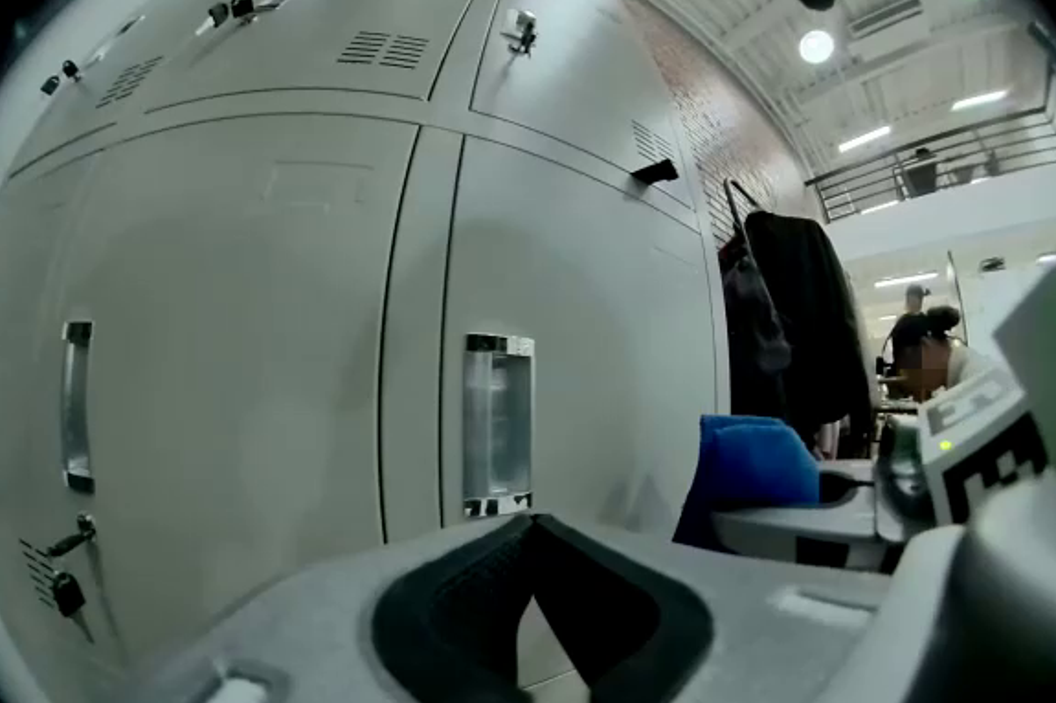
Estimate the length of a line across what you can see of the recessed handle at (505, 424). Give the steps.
True size ≈ 4.1 cm
Edges: (463, 424), (531, 424)
Apparent size = 531 − 463 = 68 px
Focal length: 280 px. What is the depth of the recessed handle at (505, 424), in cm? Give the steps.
Distance from the camera = focal length × true size / apparent size = 280 × 4.1 / 68 = 16.9 cm
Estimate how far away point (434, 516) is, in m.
0.141
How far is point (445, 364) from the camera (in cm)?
14.7
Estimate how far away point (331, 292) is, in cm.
12.1
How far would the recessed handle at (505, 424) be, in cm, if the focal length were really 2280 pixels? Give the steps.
Distance from the camera = focal length × true size / apparent size = 2280 × 4.1 / 68 = 137.5 cm
